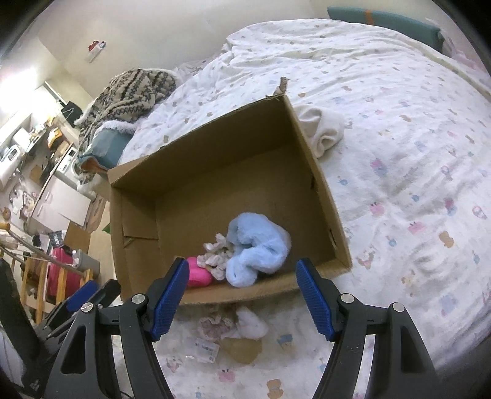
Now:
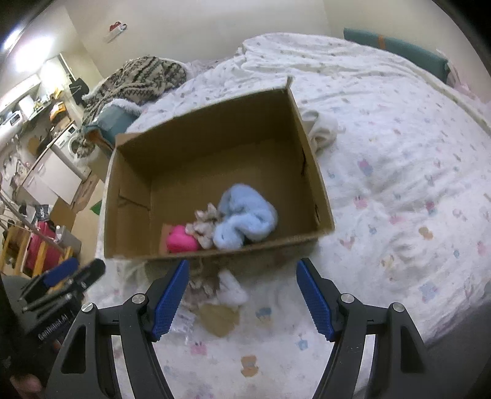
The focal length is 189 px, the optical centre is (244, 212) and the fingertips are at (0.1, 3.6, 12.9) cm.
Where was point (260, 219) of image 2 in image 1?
[272, 251]
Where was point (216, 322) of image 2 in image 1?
[239, 352]
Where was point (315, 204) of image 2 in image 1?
[329, 228]
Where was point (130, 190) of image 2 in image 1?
[134, 226]
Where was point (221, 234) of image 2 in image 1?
[233, 273]
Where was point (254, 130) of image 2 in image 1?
[253, 144]
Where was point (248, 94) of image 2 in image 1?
[240, 107]
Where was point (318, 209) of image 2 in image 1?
[333, 233]
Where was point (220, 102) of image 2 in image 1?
[211, 121]
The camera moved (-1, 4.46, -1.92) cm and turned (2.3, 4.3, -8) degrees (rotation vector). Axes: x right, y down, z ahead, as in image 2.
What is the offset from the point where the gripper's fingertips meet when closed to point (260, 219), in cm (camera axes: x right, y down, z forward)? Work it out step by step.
Same point in image 1: (272, 251)
Lens distortion: small
Without the rotation = (272, 251) rotated by (-2.3, -4.3, 8) degrees = (252, 261)
Shift in y = 261 − 219 = 42 px
Pixels from centre = 261 − 212 = 49 px
Depth = (focal length × move down − pixels from centre × move ahead) / shift = (189 × 4.46 − 49 × (-1.92)) / 42 = (842.94 − (-94.08)) / 42 = 937.02 / 42 = 22.3 cm
Right of the camera = (x − centre x) × depth / focal length = (260 − 244) × 22.3 / 189 = 1.9 cm
Down from the camera = (y − centre y) × depth / focal length = (219 − 212) × 22.3 / 189 = 0.8 cm
Offset = (right, down, depth) − fingertips = (1.9, 0.8, 22.3) − (0.1, 3.6, 12.9) = (1.8, -2.8, 9.4) cm
Would the fingertips close on that exact spot? no
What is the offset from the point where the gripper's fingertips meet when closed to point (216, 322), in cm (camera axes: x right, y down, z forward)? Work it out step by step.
Same point in image 1: (239, 352)
Lens distortion: too large to triangulate
Estimated depth ≈ 18.9 cm
Right of the camera ≈ -3.2 cm
Down from the camera ≈ 12.6 cm
Offset = (right, down, depth) − fingertips = (-3.2, 12.6, 18.9) − (0.1, 3.6, 12.9) = (-3.3, 9.0, 6.0) cm
Would the fingertips close on that exact spot? no
